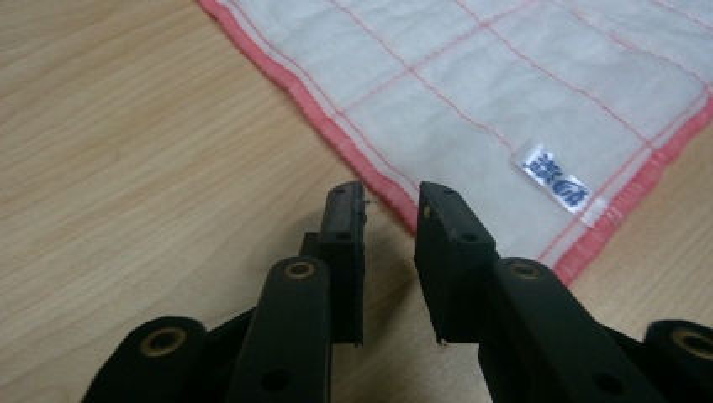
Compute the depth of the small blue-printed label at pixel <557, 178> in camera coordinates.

13.3 centimetres, roughly.

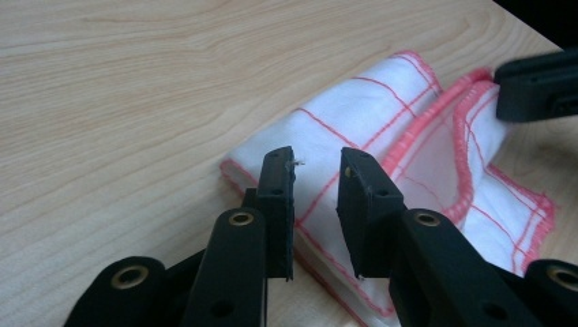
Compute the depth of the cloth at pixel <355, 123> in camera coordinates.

14.4 centimetres, roughly.

